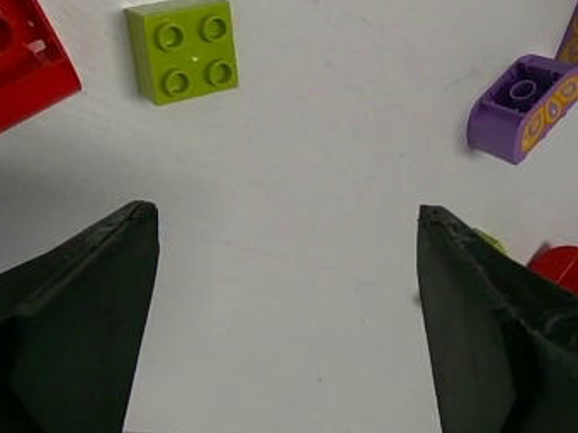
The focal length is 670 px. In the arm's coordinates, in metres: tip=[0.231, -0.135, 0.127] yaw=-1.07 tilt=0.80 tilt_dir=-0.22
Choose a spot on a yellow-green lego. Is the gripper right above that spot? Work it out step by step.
Yellow-green lego: pixel (182, 36)
Spot straight below the gripper: (115, 108)
Error right in the image ~ 0.018 m
Error up in the image ~ 0.027 m
Image right, in the arm's axes = (cos(yaw), sin(yaw)) = (cos(-1.07), sin(-1.07)) = (0.480, -0.877)
Image up, in the arm's axes = (-sin(yaw), cos(yaw)) = (0.877, 0.480)
Move = error right * image right + error up * image up = 0.018 * (0.480, -0.877) + 0.027 * (0.877, 0.480) = (0.032, -0.003) m
New position = tip + move = (0.231, -0.135) + (0.032, -0.003) = (0.263, -0.138) m
Distance to move = sqrt(0.032**2 + (-0.003)**2) = 0.032 m
Lined up (within 0.02 m)? 0.032 >= 0.02, so no
